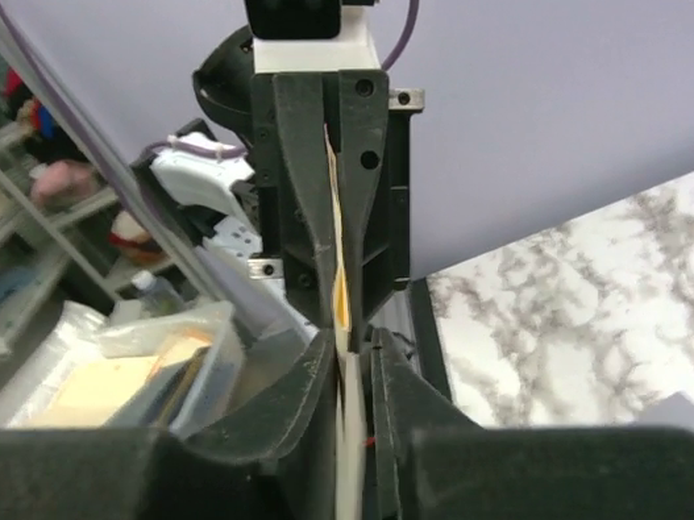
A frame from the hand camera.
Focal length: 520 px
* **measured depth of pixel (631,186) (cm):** 80.3
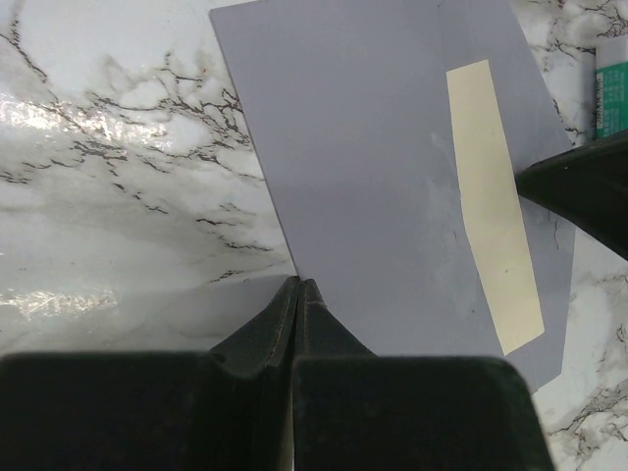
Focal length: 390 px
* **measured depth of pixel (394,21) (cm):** 15.5
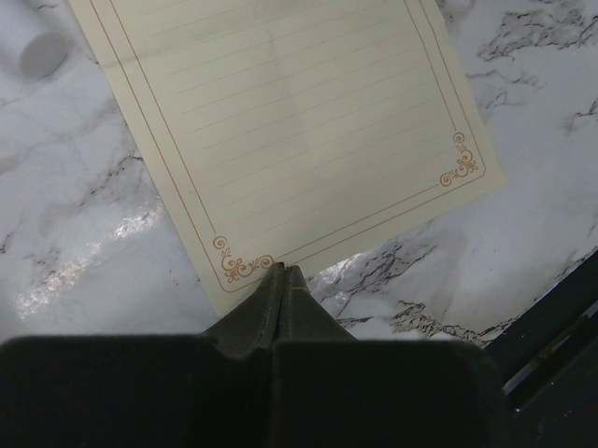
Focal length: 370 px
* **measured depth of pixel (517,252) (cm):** 17.6
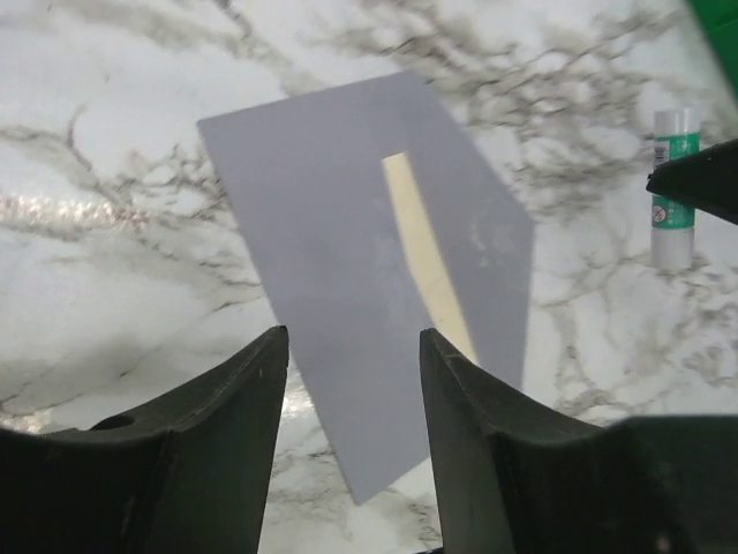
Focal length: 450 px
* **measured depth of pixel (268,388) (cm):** 11.9
